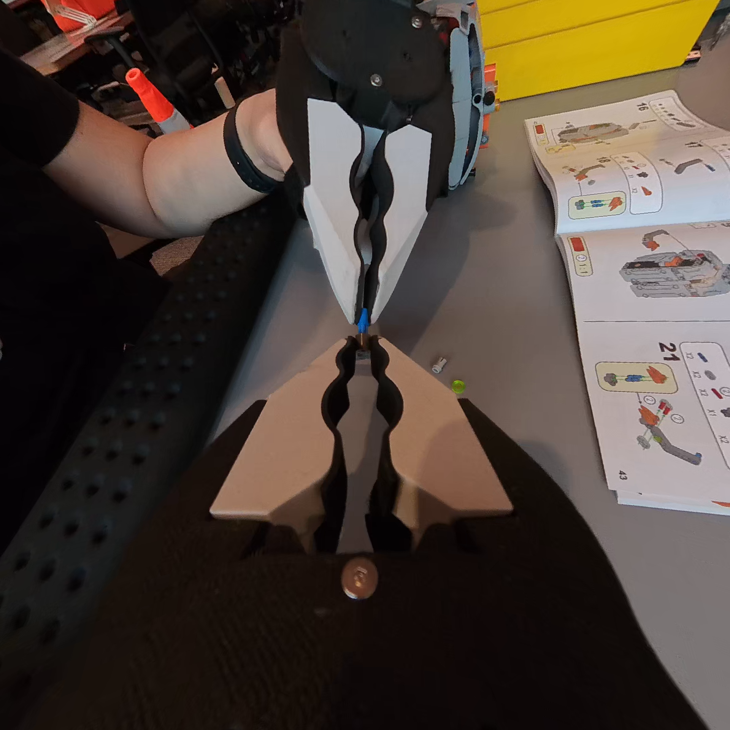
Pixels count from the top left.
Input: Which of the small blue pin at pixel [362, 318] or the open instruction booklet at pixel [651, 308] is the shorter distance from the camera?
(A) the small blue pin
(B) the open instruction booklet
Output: A
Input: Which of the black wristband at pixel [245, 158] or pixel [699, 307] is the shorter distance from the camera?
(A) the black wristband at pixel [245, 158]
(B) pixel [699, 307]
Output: B
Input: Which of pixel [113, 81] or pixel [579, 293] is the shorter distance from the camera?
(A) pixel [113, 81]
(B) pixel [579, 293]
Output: B
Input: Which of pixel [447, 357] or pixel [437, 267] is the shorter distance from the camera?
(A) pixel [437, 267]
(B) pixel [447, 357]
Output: B
